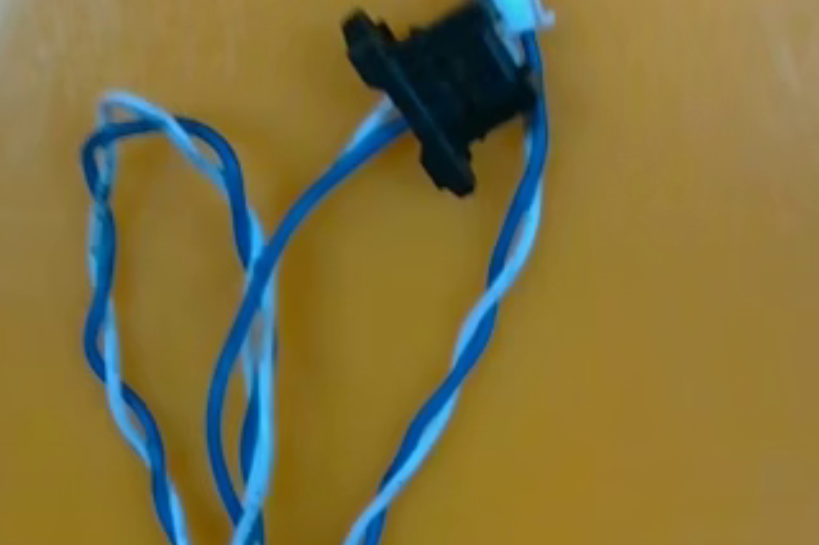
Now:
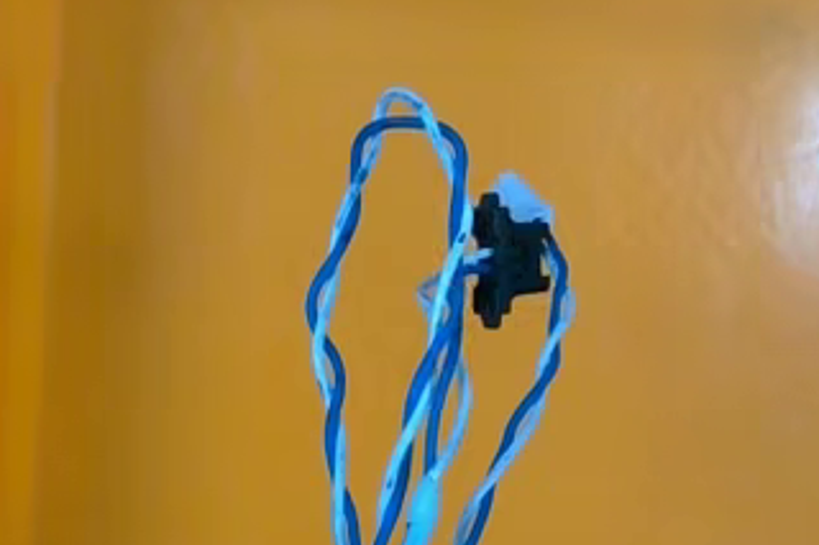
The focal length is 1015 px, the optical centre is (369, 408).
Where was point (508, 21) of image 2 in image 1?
out of view
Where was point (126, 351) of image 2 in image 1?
out of view
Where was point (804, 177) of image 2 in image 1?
out of view
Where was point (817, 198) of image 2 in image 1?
out of view
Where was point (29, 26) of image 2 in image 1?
out of view
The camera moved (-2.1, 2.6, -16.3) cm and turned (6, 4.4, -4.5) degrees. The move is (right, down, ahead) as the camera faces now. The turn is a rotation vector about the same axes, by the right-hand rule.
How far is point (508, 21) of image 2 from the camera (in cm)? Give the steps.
In image 1: out of view, so can't triangulate
Depth ≈ 23.7 cm
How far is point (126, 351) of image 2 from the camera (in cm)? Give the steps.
In image 1: out of view, so can't triangulate
Depth ≈ 24.8 cm
